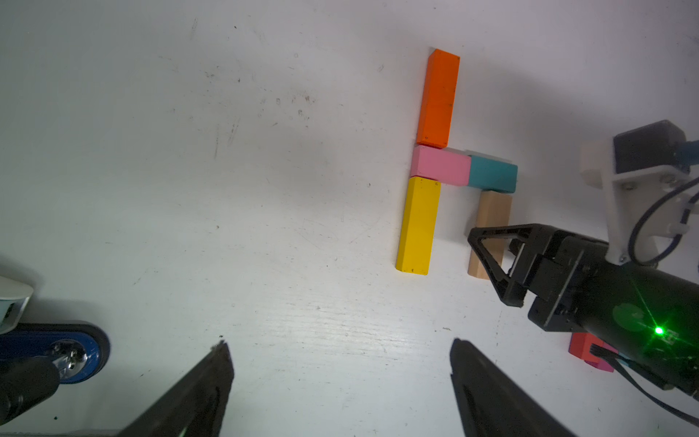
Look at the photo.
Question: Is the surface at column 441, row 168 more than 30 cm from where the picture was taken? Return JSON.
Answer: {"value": false}

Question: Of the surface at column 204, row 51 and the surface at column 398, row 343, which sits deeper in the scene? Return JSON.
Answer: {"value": "surface at column 398, row 343"}

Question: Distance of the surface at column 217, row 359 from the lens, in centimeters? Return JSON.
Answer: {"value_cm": 8.5}

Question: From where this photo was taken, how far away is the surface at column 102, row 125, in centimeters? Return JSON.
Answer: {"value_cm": 19.6}

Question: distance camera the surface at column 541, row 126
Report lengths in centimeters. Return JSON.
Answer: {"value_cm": 28.7}

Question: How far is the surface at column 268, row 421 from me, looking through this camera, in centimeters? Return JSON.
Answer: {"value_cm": 22.8}

